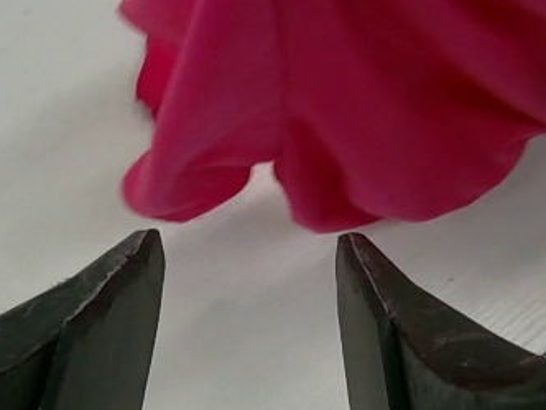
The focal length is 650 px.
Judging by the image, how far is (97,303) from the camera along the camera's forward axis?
0.100 metres

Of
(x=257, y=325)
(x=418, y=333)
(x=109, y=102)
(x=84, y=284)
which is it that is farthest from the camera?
(x=109, y=102)

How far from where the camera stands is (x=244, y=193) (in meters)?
0.424

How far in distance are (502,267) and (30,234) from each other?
304mm

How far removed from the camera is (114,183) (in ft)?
1.382

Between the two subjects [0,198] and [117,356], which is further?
[0,198]

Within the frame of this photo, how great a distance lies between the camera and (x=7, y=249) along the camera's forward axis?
1.337ft

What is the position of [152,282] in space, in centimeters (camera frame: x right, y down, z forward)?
(-2.6, 1.7, 14.1)

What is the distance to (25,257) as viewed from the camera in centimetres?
40.7

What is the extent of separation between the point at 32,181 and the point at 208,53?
28.8 centimetres

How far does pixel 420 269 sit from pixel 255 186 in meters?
0.119

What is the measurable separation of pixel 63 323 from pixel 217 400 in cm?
31.8

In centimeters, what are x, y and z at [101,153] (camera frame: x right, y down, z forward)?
(-11.4, -3.4, 42.6)

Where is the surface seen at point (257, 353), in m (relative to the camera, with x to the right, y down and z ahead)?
(-0.010, 0.090, 0.401)

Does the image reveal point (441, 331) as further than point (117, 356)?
No

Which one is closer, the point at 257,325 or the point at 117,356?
the point at 117,356

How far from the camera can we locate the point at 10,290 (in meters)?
0.402

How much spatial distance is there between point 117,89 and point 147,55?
0.102 feet

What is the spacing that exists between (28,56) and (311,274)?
24.3 centimetres

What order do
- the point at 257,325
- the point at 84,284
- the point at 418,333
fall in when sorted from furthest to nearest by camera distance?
1. the point at 257,325
2. the point at 84,284
3. the point at 418,333

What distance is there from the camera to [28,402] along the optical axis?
0.073 metres

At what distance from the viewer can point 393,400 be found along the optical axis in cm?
8.1

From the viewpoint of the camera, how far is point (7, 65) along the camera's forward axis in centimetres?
43.7
